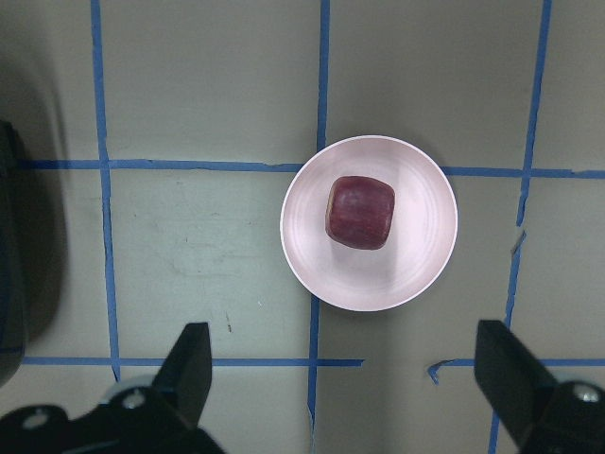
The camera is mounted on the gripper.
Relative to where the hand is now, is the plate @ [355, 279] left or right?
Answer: For the plate @ [355, 279], it's right.
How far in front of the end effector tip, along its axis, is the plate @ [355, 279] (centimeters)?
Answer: 34.0cm ahead.
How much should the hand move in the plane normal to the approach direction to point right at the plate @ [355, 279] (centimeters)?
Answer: Shift 3.3cm right and 9.5cm down.
